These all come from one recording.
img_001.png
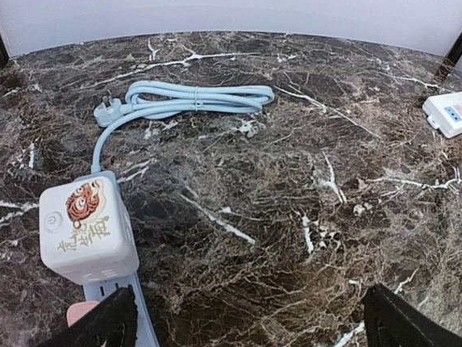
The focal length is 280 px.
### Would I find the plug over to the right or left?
left

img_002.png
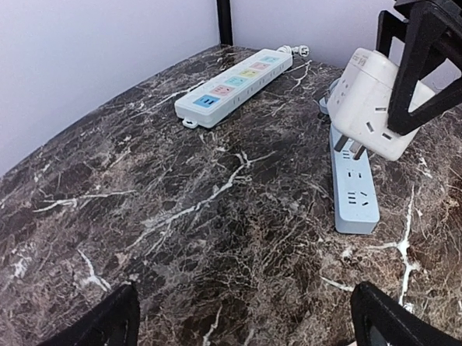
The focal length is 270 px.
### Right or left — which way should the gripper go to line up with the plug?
right

